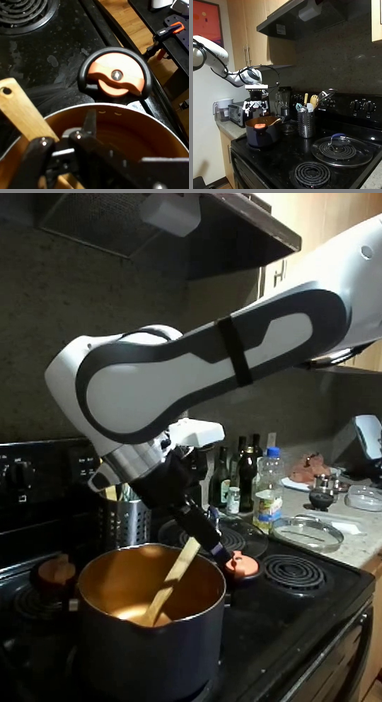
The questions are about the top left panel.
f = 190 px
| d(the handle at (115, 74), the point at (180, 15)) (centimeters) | 48.3 |
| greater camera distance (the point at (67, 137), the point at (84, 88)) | point at (84, 88) |
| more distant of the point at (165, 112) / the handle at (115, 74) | point at (165, 112) |
